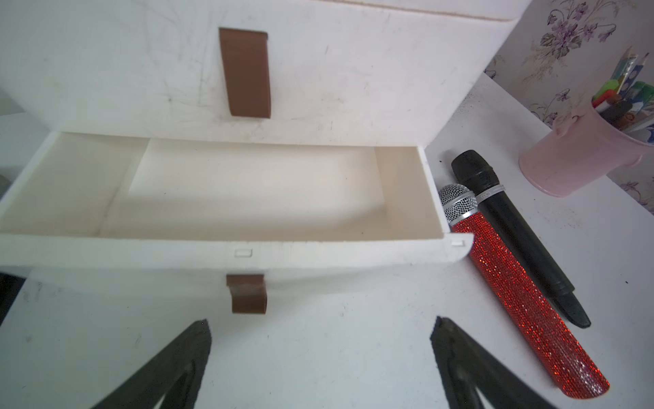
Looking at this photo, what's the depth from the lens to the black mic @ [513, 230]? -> 0.296m.
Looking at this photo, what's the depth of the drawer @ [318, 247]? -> 0.128m.
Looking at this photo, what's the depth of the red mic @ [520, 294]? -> 0.256m.
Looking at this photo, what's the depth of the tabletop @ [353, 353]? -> 0.231m.
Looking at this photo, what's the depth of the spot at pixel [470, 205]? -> 0.287m.
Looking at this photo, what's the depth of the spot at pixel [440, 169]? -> 0.367m.
